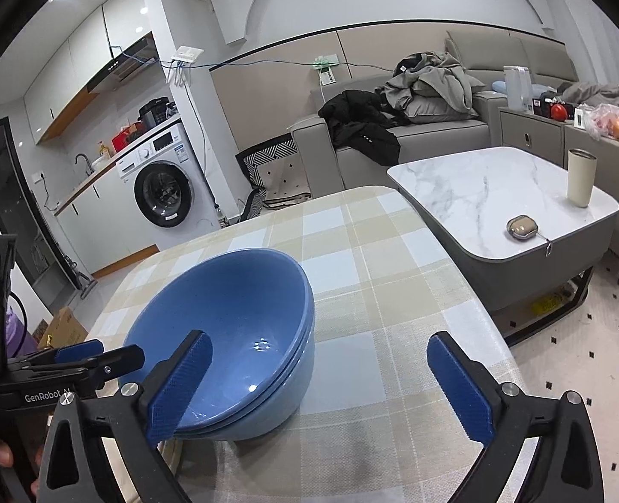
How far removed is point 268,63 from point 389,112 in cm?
110.5

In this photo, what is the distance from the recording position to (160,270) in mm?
583

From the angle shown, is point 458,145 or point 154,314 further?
point 458,145

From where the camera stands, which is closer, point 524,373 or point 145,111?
point 524,373

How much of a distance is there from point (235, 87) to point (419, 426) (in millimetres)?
2442

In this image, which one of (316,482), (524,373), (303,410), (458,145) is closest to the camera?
(316,482)

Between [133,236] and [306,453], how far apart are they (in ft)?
8.422

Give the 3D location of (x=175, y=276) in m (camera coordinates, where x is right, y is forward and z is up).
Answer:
(-0.295, 0.521, -0.053)

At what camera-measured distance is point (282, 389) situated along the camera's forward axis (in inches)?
5.63

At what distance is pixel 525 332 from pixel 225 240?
0.904 m

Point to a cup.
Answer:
(581, 178)

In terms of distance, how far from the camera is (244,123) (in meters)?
2.077

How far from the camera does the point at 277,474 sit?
0.165m

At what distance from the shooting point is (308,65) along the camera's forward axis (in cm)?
180.0

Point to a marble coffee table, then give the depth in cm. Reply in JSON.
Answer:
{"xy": [500, 187], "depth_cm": 59.7}

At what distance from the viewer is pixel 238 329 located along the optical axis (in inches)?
9.92

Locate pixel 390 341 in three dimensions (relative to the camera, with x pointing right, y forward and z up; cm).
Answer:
(8.1, 24.5, -9.1)

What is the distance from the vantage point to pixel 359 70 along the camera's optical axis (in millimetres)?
1807

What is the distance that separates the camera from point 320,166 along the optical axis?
59.61 inches
